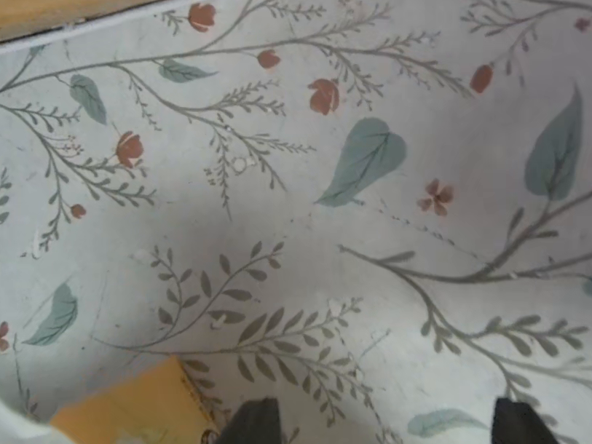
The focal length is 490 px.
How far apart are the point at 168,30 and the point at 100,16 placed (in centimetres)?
2.8

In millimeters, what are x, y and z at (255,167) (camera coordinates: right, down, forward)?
(-13, -19, 177)

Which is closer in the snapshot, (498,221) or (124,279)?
(498,221)

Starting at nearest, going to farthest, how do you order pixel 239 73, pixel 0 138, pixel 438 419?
pixel 438 419, pixel 239 73, pixel 0 138

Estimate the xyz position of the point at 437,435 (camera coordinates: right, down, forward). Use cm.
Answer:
(4.5, 6.1, 15.6)

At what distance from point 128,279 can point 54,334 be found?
38 millimetres

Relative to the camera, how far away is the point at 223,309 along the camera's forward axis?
18.4 centimetres

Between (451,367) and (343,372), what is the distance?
0.116ft

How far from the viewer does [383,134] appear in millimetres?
158

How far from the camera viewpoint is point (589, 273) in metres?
0.14

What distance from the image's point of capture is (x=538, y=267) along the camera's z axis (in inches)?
5.54

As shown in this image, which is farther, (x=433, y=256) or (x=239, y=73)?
(x=239, y=73)

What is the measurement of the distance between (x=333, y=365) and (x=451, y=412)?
0.130 ft

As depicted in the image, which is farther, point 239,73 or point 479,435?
point 239,73

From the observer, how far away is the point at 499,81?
0.466 ft

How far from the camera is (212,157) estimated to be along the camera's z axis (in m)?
0.18

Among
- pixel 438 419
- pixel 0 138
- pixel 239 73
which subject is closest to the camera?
pixel 438 419

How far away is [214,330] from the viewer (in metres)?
0.18

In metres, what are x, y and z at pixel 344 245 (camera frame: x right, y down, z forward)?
(0.017, 0.007, 0.165)

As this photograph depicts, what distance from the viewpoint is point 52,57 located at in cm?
20.9

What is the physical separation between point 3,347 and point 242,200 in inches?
4.51

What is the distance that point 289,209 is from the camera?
172 mm

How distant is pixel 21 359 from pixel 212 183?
0.10 meters
